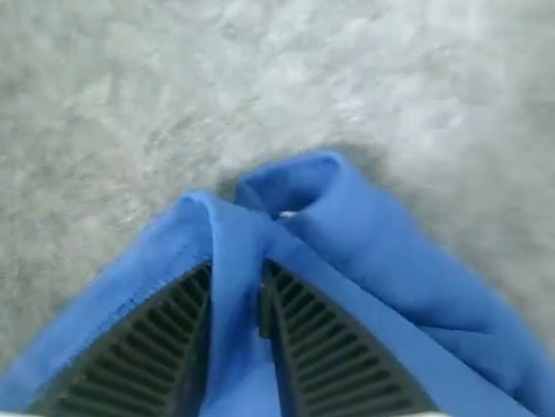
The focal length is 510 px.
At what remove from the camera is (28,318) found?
0.520ft

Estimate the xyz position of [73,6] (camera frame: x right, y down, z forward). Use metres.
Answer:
(-0.056, -0.055, 0.138)

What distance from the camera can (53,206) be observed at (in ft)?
0.492

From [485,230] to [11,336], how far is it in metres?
0.149

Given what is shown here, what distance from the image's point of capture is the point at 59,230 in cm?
15.2

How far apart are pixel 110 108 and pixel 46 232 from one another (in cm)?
4.2

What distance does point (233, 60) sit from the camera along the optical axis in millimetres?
140

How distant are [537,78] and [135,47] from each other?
0.113 meters

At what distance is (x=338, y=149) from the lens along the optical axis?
146 millimetres

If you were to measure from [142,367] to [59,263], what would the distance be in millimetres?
76

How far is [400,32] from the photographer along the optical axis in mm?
138

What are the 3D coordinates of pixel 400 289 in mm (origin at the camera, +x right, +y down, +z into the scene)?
(34, 22, 142)

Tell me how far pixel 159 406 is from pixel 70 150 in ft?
0.287

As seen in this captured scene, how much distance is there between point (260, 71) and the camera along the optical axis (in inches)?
5.53

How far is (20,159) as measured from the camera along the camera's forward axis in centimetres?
14.7

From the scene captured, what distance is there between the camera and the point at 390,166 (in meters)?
0.147

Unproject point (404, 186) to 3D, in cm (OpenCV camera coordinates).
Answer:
(3.7, -0.6, 14.8)

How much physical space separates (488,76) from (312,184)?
59 millimetres
